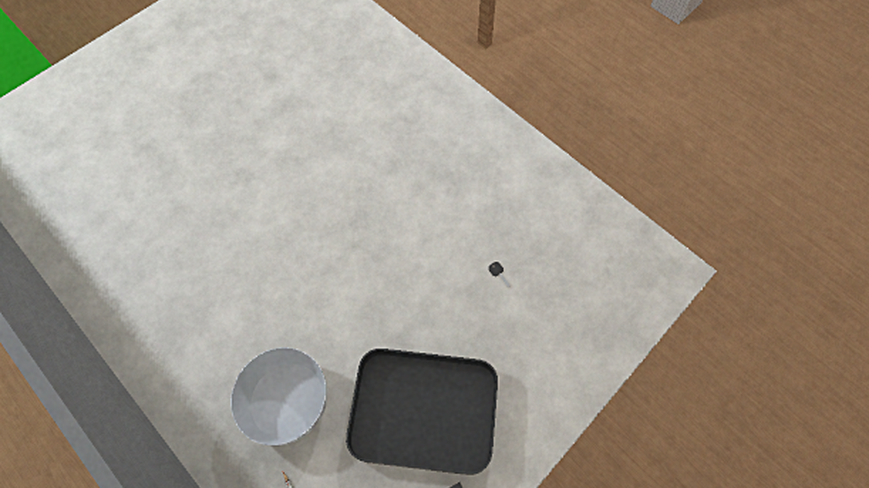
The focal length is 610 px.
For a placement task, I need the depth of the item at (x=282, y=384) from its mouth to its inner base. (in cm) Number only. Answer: 6.2
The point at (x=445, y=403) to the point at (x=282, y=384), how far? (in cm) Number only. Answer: 29.0
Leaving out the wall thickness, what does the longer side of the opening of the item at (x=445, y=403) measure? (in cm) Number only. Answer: 23.6
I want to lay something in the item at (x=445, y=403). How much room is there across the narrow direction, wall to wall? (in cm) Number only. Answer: 17.6
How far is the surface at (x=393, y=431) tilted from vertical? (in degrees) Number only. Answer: 90
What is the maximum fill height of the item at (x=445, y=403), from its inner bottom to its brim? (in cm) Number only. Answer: 3.6
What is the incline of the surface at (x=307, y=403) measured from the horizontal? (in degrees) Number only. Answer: 0
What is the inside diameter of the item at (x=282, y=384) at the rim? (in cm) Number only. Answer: 15.3
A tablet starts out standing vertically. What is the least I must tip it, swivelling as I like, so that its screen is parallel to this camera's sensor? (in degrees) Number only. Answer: 68
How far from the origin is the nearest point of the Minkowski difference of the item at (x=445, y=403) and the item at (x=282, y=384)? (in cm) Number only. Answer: 4.2
